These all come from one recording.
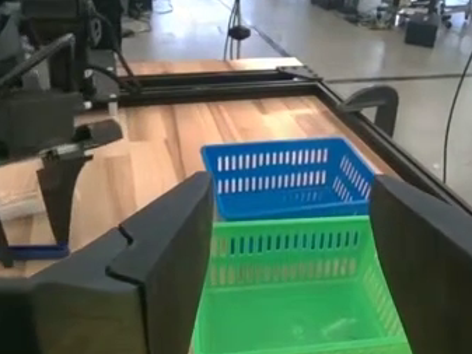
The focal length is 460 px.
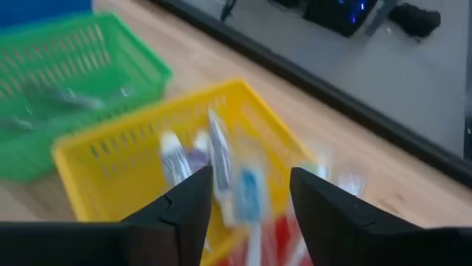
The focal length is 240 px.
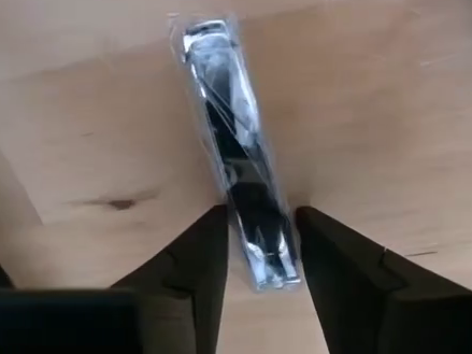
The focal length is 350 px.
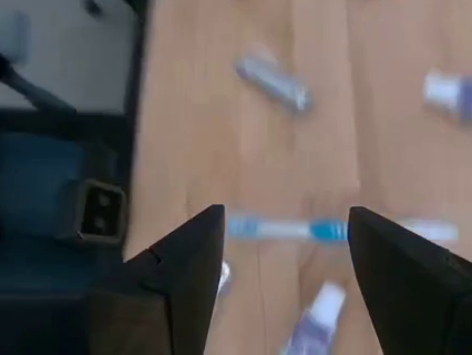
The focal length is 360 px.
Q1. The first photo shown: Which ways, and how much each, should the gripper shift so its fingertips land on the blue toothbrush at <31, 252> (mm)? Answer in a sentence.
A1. Go 195 mm left, 181 mm down and 207 mm forward.

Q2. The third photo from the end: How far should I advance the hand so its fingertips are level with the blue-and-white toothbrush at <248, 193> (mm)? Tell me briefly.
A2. 18 mm or so.

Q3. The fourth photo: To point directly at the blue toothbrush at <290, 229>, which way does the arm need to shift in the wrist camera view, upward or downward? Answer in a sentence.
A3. The answer is down.

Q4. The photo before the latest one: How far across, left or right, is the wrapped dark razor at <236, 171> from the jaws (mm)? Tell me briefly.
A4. Best guess: 9 mm left.

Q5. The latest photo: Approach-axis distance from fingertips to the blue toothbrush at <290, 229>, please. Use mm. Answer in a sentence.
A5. It's 124 mm.

